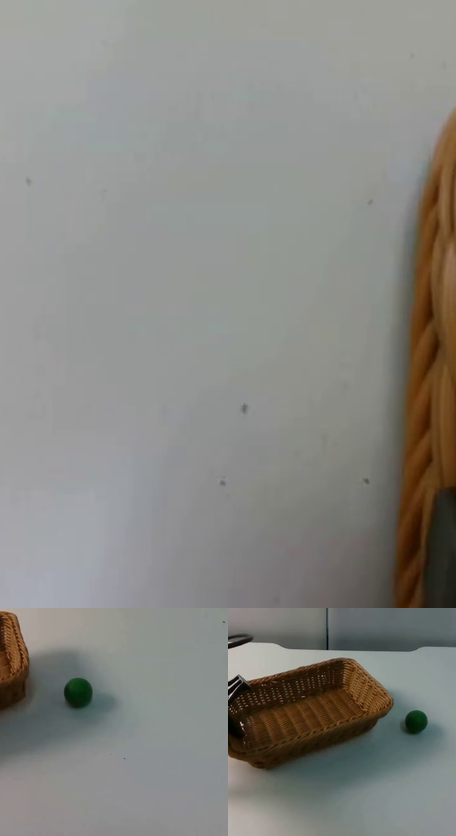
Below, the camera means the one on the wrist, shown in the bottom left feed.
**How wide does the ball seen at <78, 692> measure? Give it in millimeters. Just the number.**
43

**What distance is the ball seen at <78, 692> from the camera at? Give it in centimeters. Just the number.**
50.6

